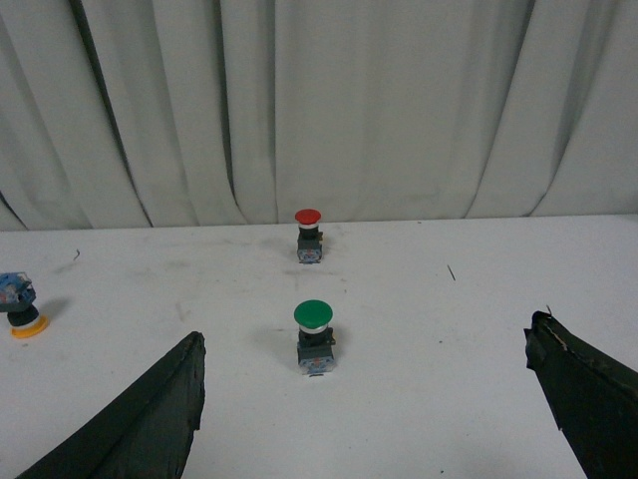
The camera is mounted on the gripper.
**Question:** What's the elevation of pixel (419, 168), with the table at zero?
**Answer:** 0.107 meters

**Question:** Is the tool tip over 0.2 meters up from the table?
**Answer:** yep

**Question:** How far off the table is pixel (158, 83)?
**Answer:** 0.253 meters

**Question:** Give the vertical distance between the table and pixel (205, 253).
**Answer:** 0.000 meters

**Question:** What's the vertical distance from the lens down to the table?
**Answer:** 0.336 meters

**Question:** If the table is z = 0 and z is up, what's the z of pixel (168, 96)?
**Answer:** 0.235 meters

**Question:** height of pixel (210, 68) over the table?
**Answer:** 0.271 meters

